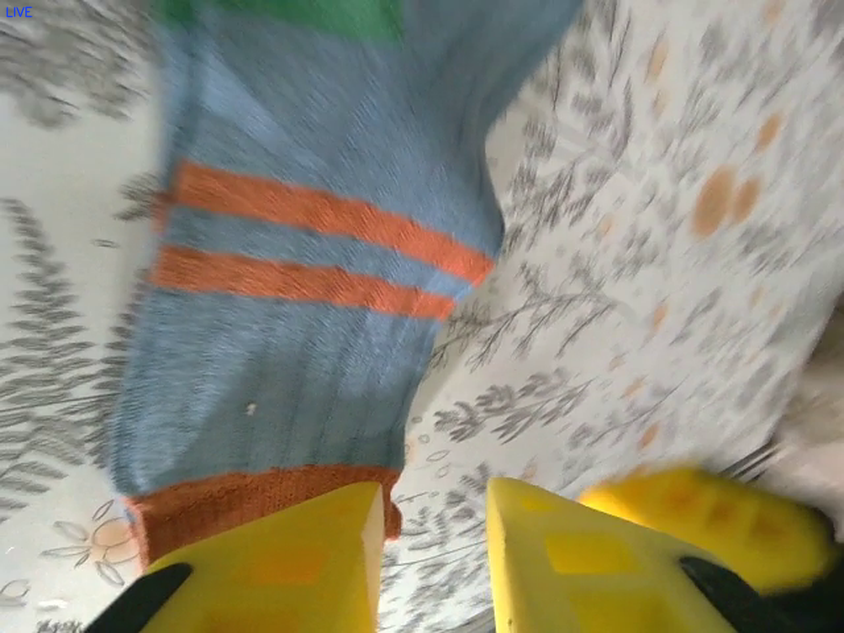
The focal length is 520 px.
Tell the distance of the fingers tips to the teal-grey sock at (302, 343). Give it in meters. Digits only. 0.068
